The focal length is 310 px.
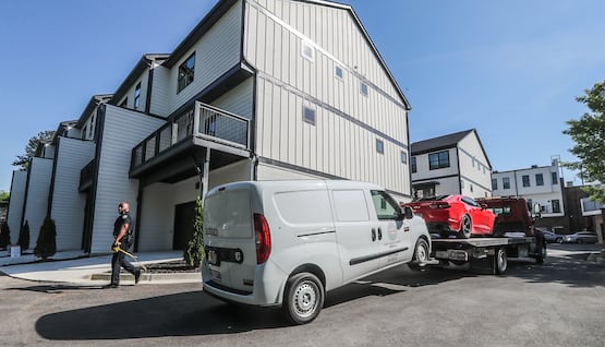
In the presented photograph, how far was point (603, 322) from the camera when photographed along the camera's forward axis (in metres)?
4.14

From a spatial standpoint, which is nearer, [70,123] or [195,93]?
[195,93]

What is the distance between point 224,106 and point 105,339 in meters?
11.0

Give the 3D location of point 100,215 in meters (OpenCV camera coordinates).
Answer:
(-8.37, 1.73, 13.11)

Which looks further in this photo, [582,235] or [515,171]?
[515,171]

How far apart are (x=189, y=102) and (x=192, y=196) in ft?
14.7

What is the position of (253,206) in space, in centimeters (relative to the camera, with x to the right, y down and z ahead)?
(-62, 42, 400)

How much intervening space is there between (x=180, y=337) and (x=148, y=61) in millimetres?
16491

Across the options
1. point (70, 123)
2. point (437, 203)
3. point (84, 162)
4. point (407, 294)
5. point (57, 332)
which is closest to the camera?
point (57, 332)

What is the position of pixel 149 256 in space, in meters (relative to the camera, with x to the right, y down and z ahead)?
(-5.53, 3.02, 11.46)

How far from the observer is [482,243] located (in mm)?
7293

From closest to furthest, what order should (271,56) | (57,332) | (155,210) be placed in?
(57,332), (271,56), (155,210)

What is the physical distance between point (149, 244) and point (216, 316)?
11504 mm

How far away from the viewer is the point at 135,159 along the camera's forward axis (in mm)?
14196

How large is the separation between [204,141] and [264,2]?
6.77 metres

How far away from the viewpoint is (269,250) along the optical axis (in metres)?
3.87

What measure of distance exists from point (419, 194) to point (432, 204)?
22962 mm

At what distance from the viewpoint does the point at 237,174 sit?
11.9 metres

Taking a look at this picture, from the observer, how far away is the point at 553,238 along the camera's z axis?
1279 inches

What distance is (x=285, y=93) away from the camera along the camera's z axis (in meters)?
12.8

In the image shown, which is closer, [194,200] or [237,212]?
[237,212]

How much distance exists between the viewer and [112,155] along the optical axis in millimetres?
13875

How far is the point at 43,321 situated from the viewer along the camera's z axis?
14.2 feet
